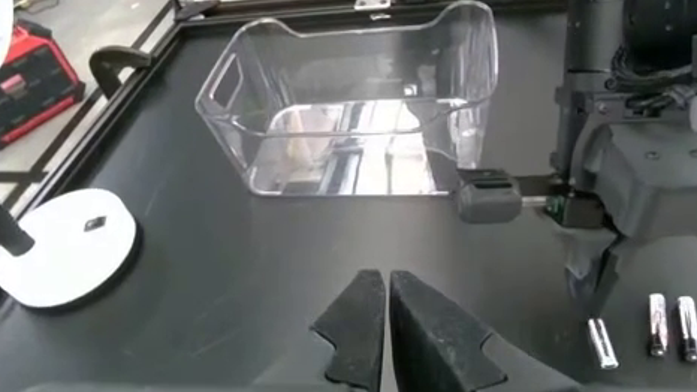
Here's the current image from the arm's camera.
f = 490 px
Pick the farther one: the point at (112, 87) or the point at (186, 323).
Ranking the point at (112, 87) and the point at (186, 323) by depth, the farther comes out as the point at (112, 87).

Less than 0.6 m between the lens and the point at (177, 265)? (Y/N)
Y.

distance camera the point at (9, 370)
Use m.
The z-distance from the camera to the point at (9, 370) is 0.399 m.

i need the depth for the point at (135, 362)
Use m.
The distance between the lens and the point at (135, 362) is 0.387 m.

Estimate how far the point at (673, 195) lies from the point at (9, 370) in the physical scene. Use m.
Between the point at (9, 370) and the point at (673, 195), the distance is 0.494 m.

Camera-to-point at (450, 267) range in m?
In camera coordinates, the point at (450, 267) has a depth of 0.406 m.

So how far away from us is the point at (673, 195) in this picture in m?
In camera coordinates, the point at (673, 195) has a depth of 0.219 m.

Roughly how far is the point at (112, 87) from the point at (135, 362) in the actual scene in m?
As the crow flies, the point at (112, 87) to the point at (135, 362) is 0.516 m.

